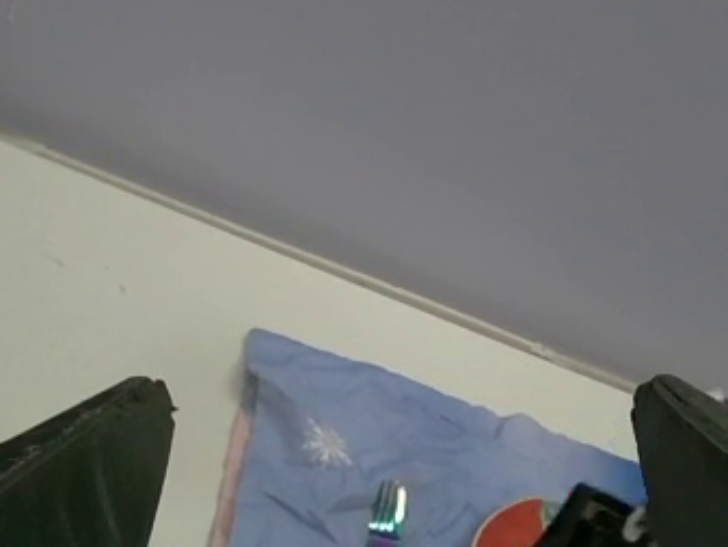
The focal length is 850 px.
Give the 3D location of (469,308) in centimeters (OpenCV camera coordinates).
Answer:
(11.3, 3.7, 88.9)

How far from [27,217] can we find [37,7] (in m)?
0.18

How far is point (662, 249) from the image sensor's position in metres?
0.84

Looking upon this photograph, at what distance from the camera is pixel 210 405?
0.62 meters

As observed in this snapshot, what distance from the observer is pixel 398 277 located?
87.1 cm

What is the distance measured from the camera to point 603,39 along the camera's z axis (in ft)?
2.37

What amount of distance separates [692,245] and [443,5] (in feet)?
1.15

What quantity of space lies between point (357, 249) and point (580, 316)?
9.82 inches

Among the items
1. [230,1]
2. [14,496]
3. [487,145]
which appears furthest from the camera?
[487,145]

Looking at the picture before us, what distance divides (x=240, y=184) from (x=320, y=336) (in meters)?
0.18

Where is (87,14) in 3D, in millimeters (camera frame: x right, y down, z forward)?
(-230, -217, 733)

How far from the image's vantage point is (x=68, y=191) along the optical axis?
0.75 m

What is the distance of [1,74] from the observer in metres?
0.77

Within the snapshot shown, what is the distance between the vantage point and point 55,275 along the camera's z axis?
0.66 metres

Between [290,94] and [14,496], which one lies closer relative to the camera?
[14,496]

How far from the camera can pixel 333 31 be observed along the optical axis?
731mm

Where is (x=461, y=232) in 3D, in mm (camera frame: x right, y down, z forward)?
(97, -41, 837)

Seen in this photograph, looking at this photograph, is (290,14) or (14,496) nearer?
(14,496)

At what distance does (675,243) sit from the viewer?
0.83 meters

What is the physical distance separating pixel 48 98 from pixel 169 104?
0.348 ft

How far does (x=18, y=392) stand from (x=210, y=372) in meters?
0.14

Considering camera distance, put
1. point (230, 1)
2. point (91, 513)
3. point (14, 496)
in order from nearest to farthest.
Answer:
point (14, 496)
point (91, 513)
point (230, 1)

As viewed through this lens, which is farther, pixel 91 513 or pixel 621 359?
pixel 621 359
